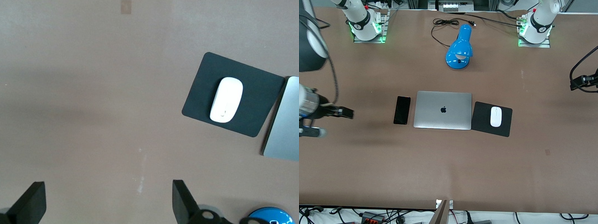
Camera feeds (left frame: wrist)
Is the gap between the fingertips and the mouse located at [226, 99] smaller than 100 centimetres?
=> yes
